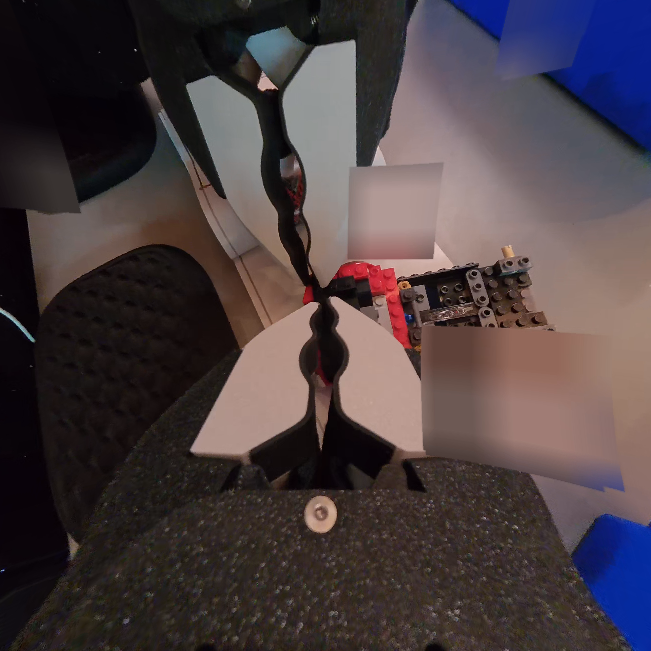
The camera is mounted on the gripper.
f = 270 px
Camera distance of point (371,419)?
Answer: About 7.1 cm.
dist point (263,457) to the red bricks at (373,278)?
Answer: Looks like 11.8 cm.
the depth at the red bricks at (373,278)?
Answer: Its depth is about 15.8 cm.
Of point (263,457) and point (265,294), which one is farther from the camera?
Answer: Point (265,294), it's more distant.
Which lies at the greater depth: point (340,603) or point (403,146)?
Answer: Point (403,146) is deeper.
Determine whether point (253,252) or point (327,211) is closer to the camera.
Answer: Point (327,211), it seems.
